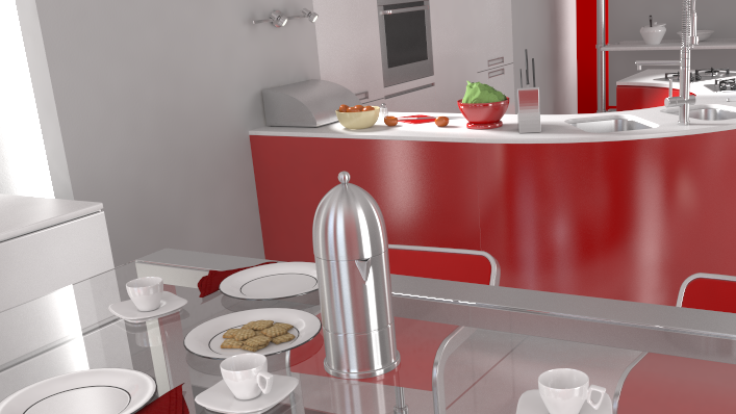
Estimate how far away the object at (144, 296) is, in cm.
162.7
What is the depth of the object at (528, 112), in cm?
386.4
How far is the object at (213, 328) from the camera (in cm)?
146.9
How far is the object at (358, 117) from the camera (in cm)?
424.0
